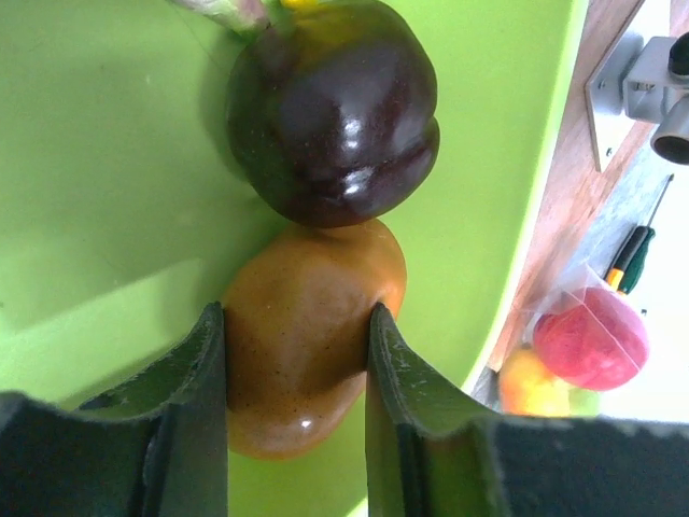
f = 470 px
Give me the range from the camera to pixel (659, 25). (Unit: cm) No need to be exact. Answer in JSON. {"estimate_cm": 33}
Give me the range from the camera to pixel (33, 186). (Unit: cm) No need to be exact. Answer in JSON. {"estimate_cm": 12}
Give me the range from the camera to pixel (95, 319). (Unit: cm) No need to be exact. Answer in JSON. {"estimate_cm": 14}
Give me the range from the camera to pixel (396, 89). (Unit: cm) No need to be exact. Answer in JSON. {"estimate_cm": 11}
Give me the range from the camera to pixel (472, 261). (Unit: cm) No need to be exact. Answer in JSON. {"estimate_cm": 17}
